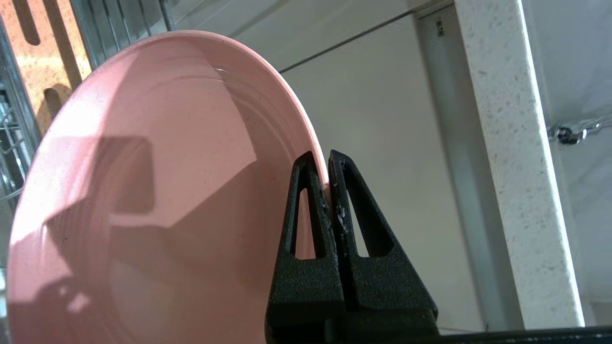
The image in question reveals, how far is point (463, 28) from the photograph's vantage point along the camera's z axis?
10.19 inches

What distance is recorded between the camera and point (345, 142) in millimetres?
360
